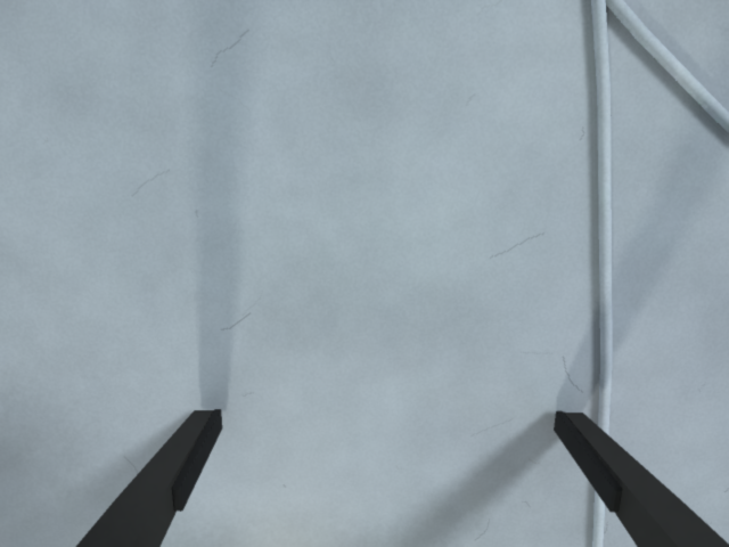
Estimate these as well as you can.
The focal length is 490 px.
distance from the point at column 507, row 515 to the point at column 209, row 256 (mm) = 124
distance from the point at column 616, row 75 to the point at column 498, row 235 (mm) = 49
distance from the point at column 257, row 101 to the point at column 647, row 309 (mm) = 122
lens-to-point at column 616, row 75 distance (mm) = 124
